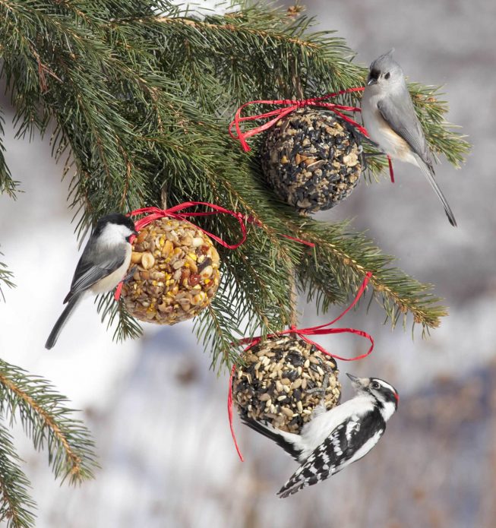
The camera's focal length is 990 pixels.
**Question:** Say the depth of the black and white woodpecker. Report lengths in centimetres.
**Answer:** 85.7

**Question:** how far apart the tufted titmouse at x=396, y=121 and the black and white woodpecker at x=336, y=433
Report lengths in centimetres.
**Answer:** 27.1

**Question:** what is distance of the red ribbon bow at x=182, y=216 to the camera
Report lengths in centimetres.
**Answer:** 78.5

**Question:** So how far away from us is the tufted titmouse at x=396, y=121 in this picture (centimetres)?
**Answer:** 79.9

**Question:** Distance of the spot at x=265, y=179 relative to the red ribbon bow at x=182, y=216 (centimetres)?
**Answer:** 8.4

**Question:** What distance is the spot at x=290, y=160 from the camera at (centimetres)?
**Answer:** 78.6

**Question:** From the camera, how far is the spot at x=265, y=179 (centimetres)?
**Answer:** 82.4

